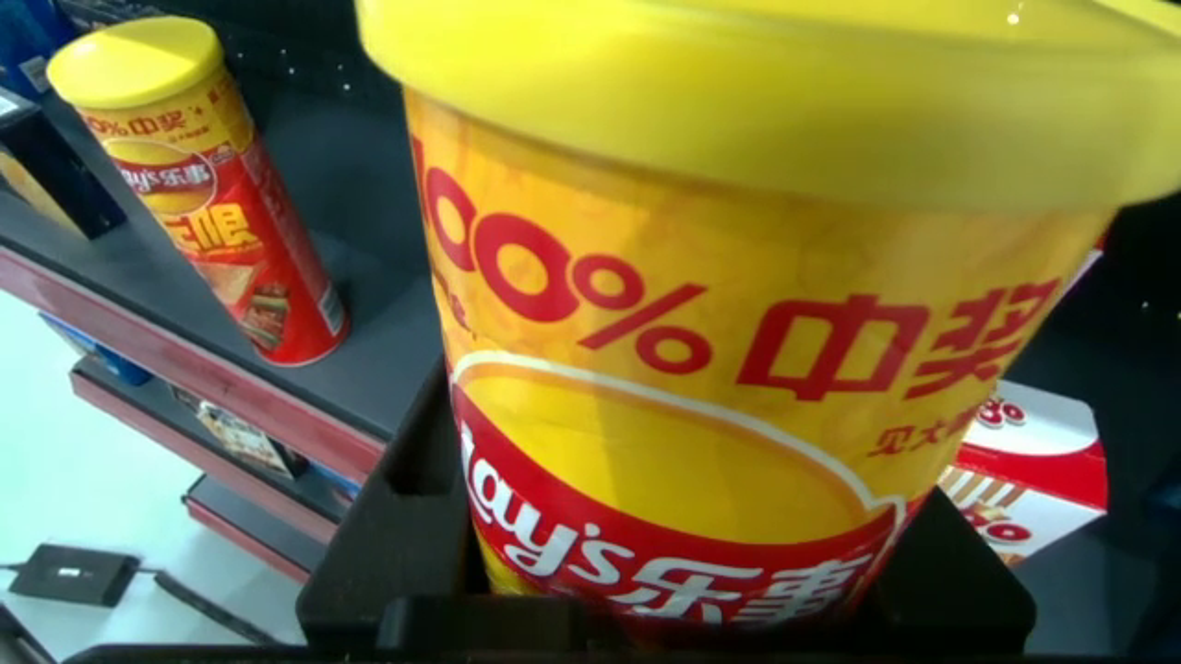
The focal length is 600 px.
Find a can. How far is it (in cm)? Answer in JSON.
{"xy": [141, 76], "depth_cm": 26.3}
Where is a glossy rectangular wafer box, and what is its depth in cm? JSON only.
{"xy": [1023, 482], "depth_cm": 21.3}
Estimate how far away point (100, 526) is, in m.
1.38
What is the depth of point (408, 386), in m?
0.42
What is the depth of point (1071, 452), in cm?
21.6
